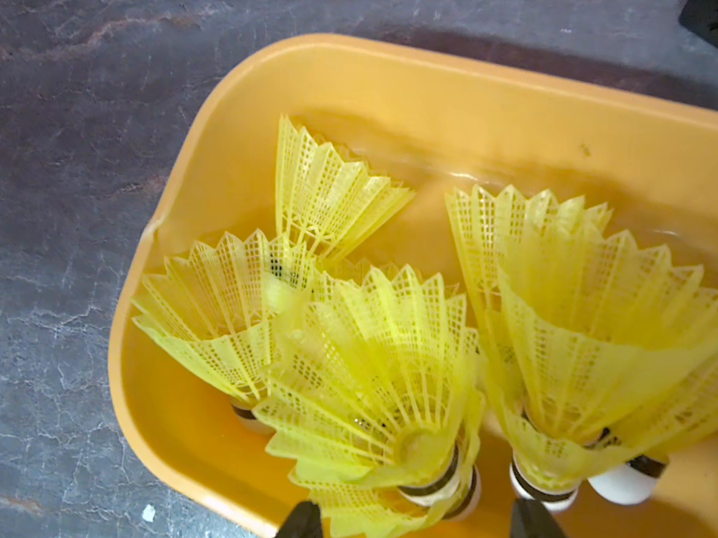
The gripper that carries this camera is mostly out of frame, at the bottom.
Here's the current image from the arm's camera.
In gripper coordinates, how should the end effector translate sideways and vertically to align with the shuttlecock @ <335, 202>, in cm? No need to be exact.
left by 3 cm; up by 3 cm
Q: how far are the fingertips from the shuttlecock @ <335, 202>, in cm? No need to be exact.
around 12 cm
